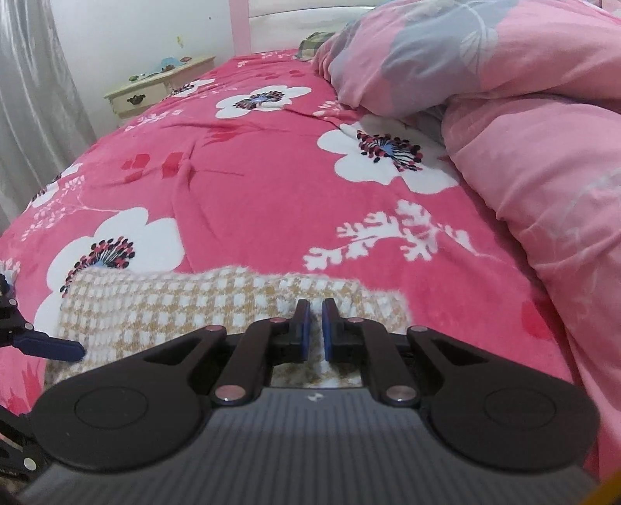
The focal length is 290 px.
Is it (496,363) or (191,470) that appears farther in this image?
(496,363)

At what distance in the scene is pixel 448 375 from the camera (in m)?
0.063

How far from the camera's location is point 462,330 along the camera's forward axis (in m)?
0.161

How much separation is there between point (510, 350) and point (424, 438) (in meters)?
0.147

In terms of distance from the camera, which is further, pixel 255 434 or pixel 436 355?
pixel 436 355

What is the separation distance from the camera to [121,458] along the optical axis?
3.2 centimetres

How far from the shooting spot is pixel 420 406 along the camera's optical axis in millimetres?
55

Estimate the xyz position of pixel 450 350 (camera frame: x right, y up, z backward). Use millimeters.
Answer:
(42, -29, -80)

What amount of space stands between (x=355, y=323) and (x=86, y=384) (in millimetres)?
93

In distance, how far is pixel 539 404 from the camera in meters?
0.043

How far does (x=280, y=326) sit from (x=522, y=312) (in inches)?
6.60

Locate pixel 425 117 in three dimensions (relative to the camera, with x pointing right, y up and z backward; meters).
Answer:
(0.136, 0.176, -0.313)

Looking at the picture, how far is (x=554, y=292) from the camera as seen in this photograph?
0.495 ft

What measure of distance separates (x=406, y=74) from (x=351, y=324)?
0.934ft

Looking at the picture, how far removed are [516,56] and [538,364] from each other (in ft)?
0.784

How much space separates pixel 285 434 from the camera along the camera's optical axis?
46mm

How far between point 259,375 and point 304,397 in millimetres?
15

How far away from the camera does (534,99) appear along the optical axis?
168 millimetres

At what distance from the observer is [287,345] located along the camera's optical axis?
0.098 meters

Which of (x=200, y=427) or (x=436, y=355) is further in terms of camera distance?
(x=436, y=355)

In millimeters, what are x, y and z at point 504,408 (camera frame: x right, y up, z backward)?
(40, -32, -45)
